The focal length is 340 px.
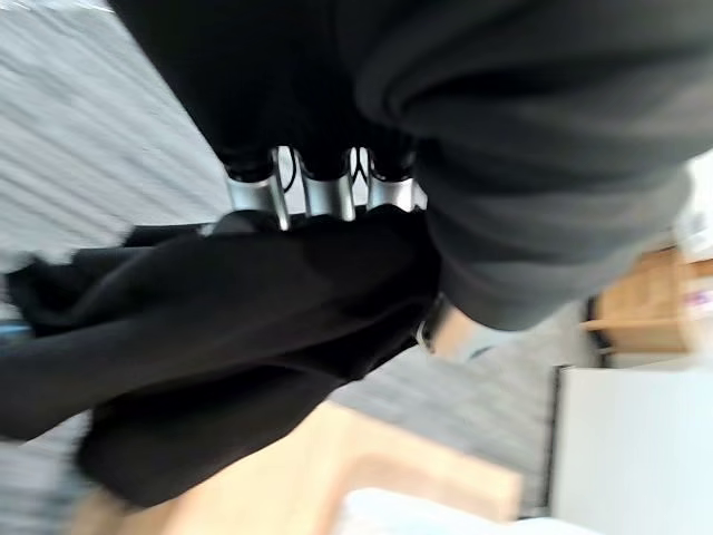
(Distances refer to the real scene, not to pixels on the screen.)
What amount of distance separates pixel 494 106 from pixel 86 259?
0.13m

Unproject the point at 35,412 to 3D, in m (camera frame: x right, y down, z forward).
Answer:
(-0.081, 0.033, 0.082)

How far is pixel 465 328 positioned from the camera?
9.5cm

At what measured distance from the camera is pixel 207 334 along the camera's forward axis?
8.6cm

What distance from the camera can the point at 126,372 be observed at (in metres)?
0.09

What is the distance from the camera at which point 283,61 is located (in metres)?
0.07

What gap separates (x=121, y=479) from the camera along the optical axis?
0.11 metres

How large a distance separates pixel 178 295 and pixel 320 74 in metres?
0.06

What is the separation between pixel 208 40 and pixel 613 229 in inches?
3.17

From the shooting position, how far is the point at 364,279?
0.09 meters

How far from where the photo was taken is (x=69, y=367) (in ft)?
0.27

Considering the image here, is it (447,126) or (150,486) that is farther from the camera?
(150,486)

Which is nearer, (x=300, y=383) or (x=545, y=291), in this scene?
(x=545, y=291)

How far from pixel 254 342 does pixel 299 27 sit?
0.242 ft

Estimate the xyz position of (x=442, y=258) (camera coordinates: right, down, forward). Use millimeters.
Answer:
(19, -5, 83)

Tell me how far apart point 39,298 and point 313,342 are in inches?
3.26

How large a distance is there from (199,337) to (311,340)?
0.03 meters

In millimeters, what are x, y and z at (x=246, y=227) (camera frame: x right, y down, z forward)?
(-36, -15, 101)

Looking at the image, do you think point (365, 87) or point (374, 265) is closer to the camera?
point (365, 87)

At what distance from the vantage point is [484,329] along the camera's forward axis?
0.302 feet

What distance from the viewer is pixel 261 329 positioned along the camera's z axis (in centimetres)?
9.1
